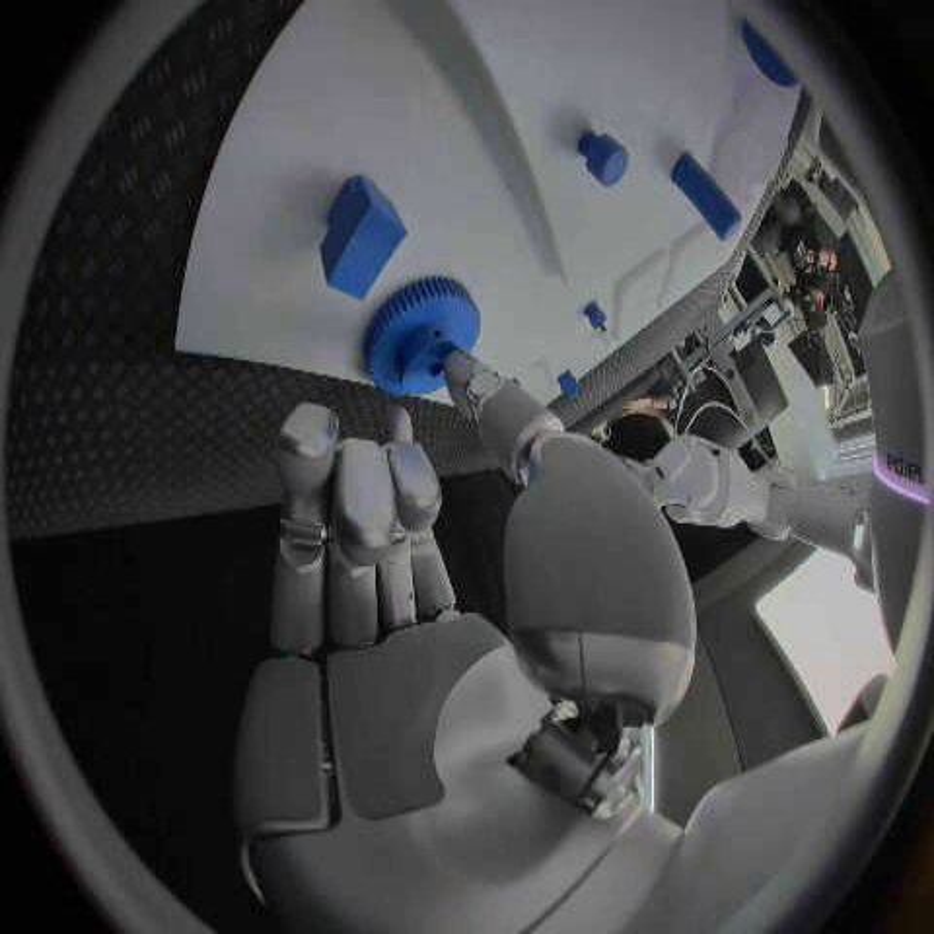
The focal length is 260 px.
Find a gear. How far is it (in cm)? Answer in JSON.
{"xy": [419, 337], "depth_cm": 10.8}
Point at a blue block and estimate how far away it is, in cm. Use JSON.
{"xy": [359, 232], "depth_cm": 5.0}
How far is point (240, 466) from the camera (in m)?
0.137
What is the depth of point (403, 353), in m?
0.111
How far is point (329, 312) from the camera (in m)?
0.091
